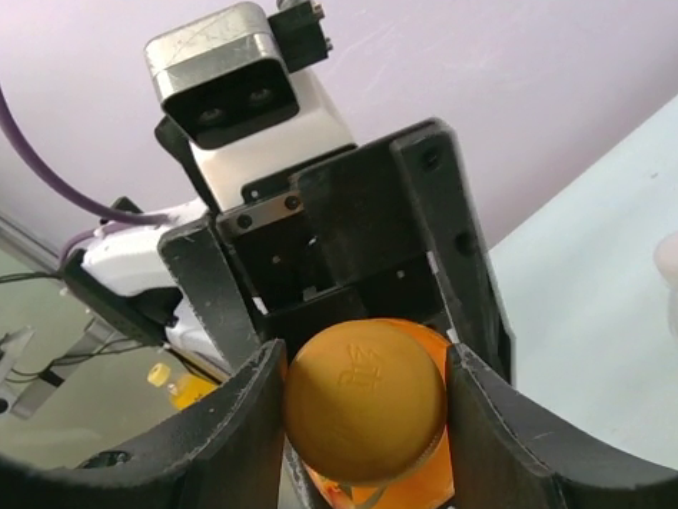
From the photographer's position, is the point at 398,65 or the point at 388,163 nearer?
the point at 388,163

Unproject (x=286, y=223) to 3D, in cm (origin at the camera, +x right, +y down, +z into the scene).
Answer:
(-2.0, -1.2, 22.2)

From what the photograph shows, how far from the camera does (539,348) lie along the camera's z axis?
615 millimetres

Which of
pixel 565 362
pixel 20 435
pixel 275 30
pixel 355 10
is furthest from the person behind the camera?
pixel 20 435

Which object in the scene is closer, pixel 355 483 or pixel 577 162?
pixel 355 483

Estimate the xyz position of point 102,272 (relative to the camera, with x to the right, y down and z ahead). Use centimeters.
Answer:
(-20.0, 1.6, 48.5)

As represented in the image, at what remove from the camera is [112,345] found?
0.822m

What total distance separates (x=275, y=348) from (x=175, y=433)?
0.174ft

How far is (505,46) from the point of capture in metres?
0.741

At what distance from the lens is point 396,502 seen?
0.148 m

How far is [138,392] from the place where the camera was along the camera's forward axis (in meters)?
0.885

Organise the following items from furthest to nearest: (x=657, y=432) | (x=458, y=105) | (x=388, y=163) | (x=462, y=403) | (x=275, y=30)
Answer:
1. (x=458, y=105)
2. (x=657, y=432)
3. (x=388, y=163)
4. (x=275, y=30)
5. (x=462, y=403)

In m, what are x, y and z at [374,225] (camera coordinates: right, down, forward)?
(0.014, -0.011, 0.216)

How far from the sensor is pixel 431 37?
2.380ft

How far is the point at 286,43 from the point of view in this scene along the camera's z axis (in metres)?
0.188

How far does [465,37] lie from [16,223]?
627 mm

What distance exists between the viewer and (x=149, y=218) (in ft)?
1.444

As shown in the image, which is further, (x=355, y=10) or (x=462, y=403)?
(x=355, y=10)

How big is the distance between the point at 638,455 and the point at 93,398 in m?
0.775

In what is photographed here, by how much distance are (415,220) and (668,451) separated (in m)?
0.380

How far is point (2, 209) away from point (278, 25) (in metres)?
0.685

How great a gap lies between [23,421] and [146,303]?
541 millimetres

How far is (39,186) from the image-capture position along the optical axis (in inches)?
28.70
